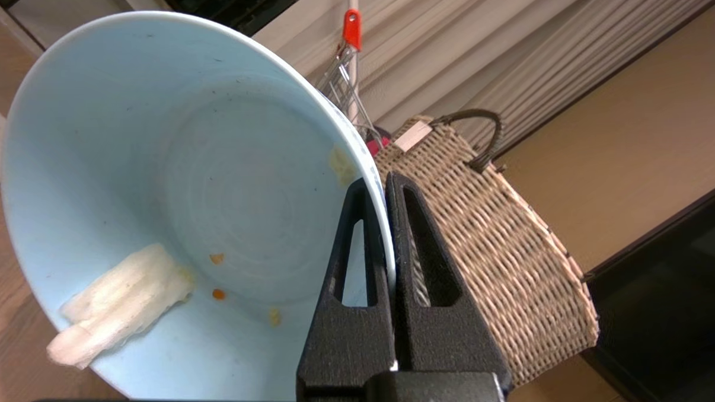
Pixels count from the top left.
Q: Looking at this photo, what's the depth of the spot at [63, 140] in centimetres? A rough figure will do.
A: 13
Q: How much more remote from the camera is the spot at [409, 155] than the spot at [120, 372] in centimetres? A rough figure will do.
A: 42
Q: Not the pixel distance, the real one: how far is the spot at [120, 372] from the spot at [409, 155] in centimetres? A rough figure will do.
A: 48
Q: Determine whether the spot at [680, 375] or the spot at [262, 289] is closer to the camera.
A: spot at [262, 289]
